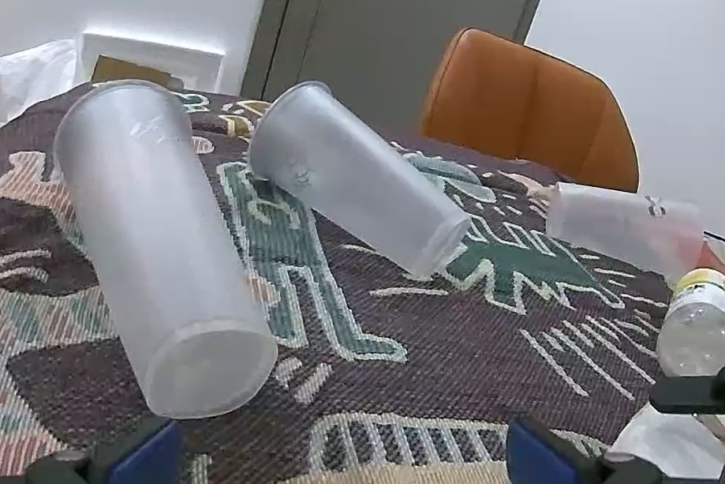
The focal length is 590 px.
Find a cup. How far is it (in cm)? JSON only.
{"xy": [200, 347], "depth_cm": 20.7}
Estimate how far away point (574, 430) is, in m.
0.30
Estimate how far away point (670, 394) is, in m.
0.20
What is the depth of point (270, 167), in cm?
40.1
